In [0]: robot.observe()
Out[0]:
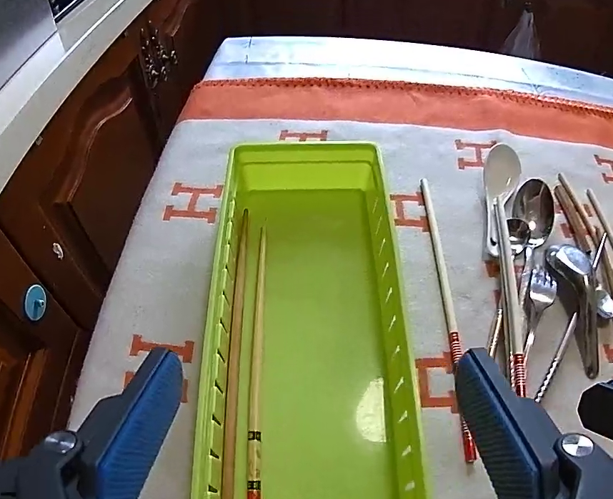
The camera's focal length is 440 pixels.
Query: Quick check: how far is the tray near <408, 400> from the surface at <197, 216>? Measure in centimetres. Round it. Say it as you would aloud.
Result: twenty-two centimetres
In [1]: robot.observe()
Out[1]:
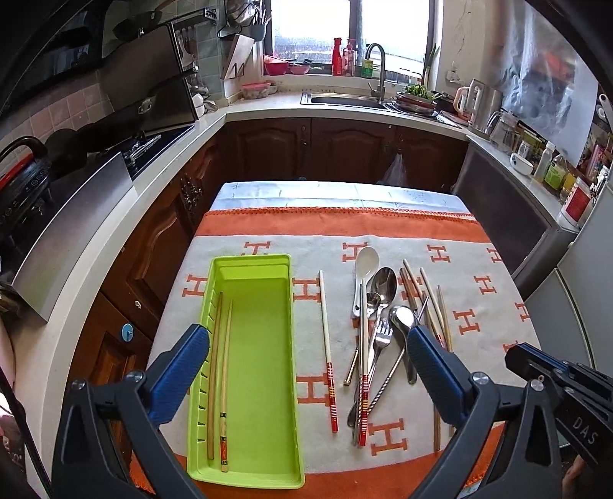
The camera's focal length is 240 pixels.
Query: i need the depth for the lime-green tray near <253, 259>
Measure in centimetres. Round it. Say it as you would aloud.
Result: thirty-four centimetres
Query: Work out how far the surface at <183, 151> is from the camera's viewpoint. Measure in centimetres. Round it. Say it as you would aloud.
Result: fifty-two centimetres
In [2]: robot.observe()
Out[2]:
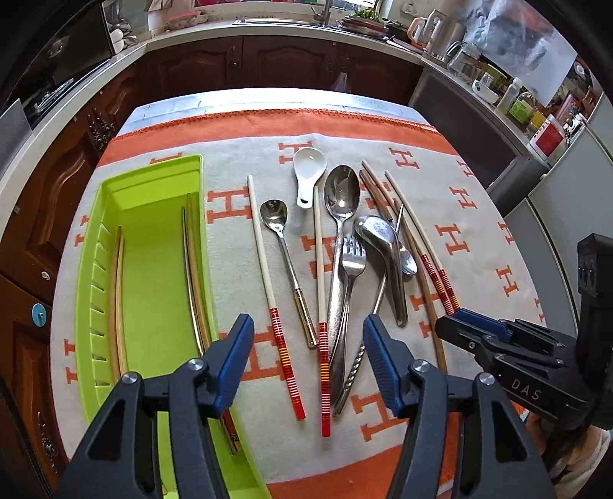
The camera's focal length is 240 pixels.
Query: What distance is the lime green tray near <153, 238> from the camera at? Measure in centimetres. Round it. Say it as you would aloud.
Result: nineteen centimetres
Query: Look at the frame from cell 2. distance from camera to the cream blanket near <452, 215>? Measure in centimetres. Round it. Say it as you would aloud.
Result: twenty-eight centimetres
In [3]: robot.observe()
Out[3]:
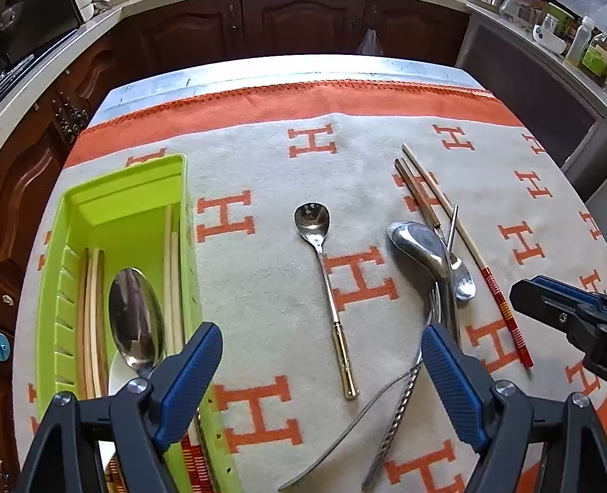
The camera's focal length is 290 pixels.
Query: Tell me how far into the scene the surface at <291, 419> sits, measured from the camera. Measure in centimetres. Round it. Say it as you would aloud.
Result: fifteen centimetres
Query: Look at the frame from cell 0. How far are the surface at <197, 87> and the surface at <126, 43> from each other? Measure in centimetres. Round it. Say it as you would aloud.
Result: sixteen centimetres
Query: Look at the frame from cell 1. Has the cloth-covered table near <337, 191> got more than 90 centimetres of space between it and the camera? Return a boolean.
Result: false
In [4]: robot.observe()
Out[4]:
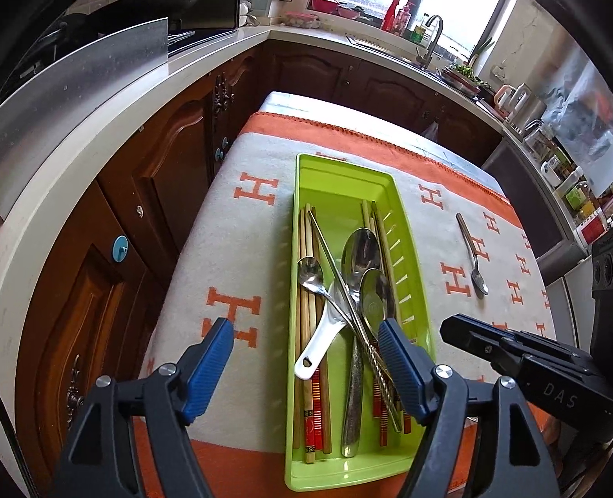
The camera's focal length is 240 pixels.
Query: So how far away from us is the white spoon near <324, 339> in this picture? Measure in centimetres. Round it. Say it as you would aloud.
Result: seventeen centimetres
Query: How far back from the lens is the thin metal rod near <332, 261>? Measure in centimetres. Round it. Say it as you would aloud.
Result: twenty-two centimetres
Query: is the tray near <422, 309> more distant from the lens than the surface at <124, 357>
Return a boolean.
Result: false
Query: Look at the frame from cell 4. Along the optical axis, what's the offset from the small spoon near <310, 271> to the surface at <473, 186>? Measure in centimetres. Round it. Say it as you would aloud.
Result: twenty-three centimetres
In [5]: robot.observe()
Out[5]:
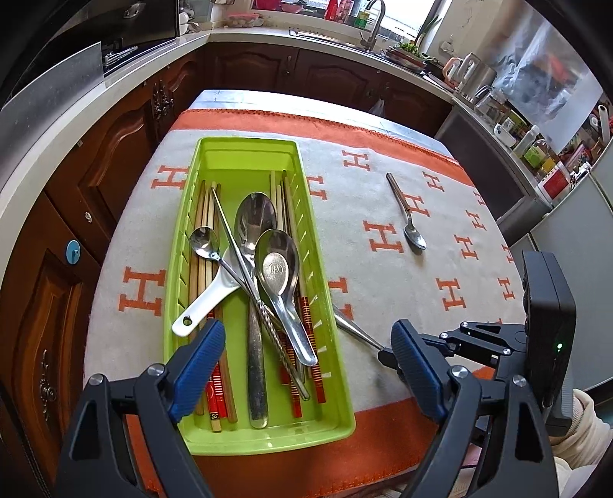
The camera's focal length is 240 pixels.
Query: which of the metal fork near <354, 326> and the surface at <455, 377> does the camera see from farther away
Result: the metal fork near <354, 326>
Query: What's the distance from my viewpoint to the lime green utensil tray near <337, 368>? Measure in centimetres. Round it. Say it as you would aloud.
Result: fifteen centimetres
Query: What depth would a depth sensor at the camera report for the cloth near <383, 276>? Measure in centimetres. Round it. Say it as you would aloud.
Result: twenty-five centimetres
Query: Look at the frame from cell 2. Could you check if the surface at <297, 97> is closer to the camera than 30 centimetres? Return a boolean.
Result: false
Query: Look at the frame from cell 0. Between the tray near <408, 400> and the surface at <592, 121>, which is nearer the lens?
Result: the tray near <408, 400>
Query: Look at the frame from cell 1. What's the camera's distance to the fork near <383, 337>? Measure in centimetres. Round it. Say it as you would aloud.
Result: twenty-eight centimetres
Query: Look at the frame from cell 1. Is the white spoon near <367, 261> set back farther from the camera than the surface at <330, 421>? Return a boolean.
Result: true
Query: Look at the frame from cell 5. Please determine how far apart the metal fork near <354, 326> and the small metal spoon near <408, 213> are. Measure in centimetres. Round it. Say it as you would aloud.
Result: eighteen centimetres
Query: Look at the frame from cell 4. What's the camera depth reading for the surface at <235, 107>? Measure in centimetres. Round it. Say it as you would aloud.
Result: sixty centimetres
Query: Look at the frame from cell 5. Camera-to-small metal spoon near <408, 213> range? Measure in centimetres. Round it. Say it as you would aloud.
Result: thirty centimetres
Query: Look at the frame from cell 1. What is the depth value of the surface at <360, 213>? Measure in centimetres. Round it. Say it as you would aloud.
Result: forty-eight centimetres
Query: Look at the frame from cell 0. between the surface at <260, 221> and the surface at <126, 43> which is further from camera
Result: the surface at <126, 43>
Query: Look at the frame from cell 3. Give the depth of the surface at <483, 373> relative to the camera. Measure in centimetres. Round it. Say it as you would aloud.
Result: seven centimetres
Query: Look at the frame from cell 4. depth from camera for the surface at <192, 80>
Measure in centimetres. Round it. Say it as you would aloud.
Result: twenty-eight centimetres
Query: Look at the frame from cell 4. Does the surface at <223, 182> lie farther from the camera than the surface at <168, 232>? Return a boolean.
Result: false
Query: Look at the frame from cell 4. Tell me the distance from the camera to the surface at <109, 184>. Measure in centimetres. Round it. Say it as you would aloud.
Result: twenty centimetres
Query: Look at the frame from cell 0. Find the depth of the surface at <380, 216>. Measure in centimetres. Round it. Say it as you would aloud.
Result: thirty-one centimetres
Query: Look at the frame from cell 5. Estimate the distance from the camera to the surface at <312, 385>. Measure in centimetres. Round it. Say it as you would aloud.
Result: seventeen centimetres
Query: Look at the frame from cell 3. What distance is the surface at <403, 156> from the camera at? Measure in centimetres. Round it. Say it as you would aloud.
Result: twenty-seven centimetres
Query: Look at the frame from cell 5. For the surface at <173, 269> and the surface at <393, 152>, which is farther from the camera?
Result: the surface at <393, 152>
